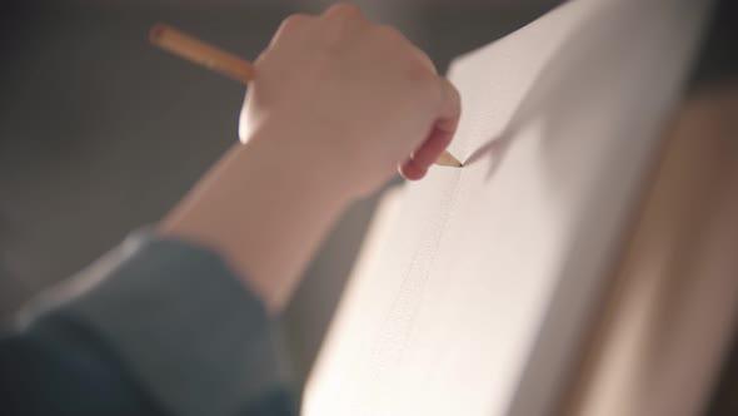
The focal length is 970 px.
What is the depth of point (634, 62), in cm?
45.8
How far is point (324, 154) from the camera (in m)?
0.40
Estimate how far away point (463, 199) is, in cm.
54.5
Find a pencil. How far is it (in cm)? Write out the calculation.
Position in the image: (227, 63)
Endpoints: (151, 30), (459, 166)
Span in the image = √((459 - 151)² + (166 - 30)²) = 337 px
Real span ≈ 15.5 cm
Distance = focal length · real span / span in the image = 970 · 15.5 / 337 = 44.6 cm
